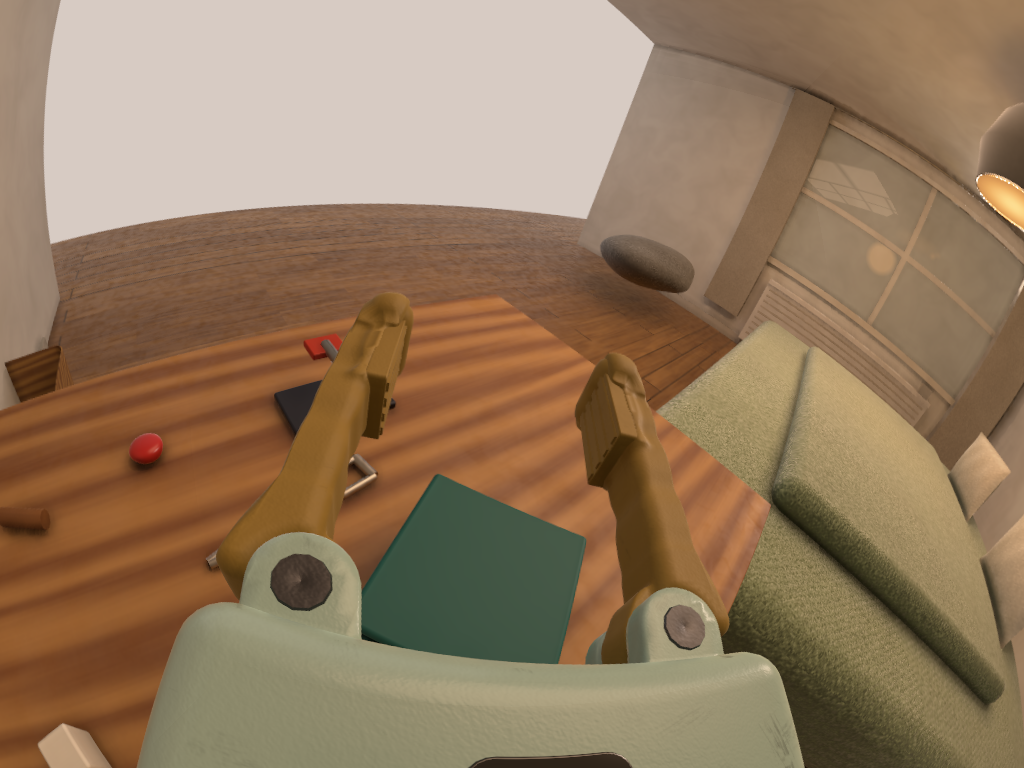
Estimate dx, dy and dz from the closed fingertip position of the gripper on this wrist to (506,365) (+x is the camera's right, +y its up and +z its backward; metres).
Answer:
(-0.004, 0.019, -0.449)

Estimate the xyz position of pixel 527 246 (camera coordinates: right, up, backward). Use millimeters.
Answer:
(154, 1369, -3933)

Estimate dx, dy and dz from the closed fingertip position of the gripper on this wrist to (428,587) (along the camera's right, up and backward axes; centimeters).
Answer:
(-4.4, -12.4, -7.8)

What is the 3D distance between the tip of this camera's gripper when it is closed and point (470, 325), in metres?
0.522

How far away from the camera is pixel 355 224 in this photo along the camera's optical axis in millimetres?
3109

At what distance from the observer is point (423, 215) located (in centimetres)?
383.2

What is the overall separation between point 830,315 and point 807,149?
156.3 cm

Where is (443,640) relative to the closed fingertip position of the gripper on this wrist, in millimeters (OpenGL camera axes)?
(-33, -145, -54)

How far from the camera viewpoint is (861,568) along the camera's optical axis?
598 millimetres

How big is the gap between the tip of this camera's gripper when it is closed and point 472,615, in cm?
15.6

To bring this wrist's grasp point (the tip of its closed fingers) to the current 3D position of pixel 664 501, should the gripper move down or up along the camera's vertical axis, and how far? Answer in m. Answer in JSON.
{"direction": "down", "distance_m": 0.035}

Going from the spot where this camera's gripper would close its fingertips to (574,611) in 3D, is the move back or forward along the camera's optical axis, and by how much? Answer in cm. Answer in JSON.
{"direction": "forward", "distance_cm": 17.4}

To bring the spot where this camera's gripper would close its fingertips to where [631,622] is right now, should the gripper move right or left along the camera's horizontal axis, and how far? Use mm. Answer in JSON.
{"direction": "right", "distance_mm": 26}

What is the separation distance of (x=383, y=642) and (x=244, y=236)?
3.126 metres

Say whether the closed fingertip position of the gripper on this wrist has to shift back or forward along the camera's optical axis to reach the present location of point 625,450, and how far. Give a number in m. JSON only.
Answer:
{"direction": "back", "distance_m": 0.028}

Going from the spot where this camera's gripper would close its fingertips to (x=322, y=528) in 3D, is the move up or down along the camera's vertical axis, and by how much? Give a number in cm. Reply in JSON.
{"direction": "down", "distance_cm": 3.1}

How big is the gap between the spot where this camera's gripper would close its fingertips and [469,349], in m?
0.458

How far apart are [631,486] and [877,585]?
0.996m

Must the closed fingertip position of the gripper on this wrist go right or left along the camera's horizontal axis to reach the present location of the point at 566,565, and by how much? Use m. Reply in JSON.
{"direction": "right", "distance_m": 0.040}

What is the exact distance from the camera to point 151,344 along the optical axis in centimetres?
132.1
